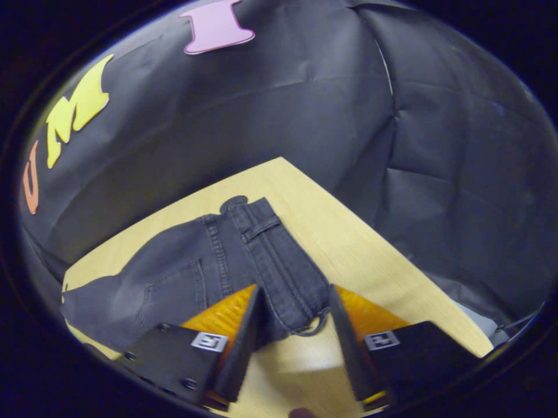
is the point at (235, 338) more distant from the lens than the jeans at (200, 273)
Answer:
Nope.
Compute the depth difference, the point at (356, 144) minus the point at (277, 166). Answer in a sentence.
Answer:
It's 0.067 m farther away.
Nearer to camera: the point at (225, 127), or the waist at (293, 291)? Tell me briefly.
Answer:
Closer: the waist at (293, 291)
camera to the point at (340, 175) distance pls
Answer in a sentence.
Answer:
Its depth is about 0.517 m.
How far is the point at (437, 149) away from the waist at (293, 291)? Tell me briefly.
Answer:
Best guess: 0.612 m.
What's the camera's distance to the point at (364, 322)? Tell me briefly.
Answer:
Roughly 0.072 m from the viewpoint.
